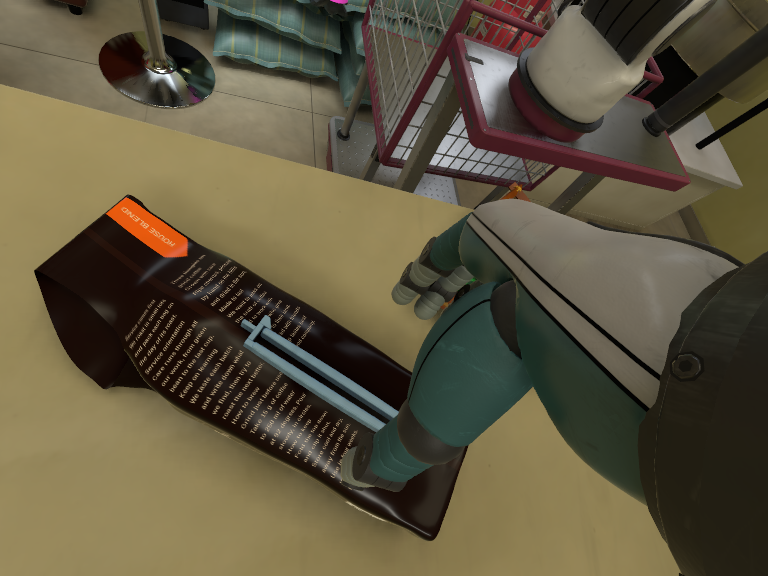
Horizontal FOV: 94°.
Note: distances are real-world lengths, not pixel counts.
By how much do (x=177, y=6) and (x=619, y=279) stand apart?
1925mm

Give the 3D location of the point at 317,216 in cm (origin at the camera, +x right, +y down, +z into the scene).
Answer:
(-7.6, -8.1, 40.5)

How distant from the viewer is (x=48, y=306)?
0.26 meters

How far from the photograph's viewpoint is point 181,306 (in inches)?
9.84

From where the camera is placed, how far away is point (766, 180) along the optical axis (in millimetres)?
2072

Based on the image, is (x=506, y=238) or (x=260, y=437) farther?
(x=260, y=437)

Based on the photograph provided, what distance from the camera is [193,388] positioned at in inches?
9.72

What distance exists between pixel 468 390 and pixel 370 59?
3.812 ft

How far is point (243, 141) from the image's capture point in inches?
53.99

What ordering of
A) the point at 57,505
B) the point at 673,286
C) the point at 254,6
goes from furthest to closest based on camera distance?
the point at 254,6 > the point at 57,505 > the point at 673,286

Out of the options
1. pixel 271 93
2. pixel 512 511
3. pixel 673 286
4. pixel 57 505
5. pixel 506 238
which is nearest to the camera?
pixel 673 286

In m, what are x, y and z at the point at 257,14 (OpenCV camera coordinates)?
(-0.470, -1.016, 1.320)

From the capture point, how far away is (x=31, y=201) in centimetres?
30.4

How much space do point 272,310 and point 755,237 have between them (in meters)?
2.95

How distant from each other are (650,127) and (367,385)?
2.664 feet

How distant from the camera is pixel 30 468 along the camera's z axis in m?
0.24

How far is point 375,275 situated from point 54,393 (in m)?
0.29

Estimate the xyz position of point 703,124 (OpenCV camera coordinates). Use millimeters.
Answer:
(1686, -863, 1875)

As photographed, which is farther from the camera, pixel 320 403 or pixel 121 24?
pixel 121 24

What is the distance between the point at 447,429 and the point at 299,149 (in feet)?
5.03

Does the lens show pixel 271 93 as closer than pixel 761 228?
Yes

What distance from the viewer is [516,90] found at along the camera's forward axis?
567 millimetres

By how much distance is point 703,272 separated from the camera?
2.30 inches
